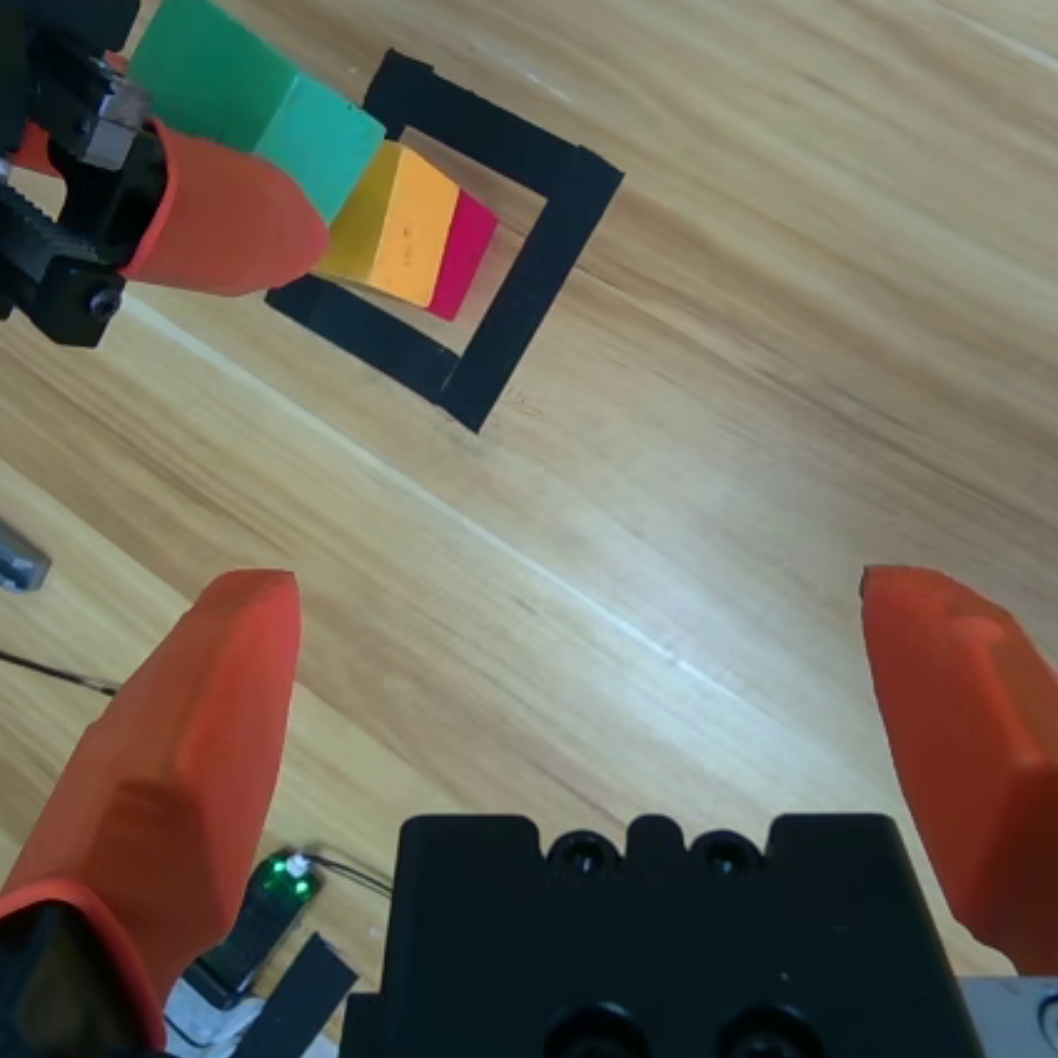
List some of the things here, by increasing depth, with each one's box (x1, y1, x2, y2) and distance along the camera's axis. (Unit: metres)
yellow block: [317, 142, 459, 307]; 0.273 m
red block: [429, 190, 499, 322]; 0.324 m
black square tape frame: [267, 50, 624, 432]; 0.335 m
black electronic device: [185, 851, 322, 1011]; 0.372 m

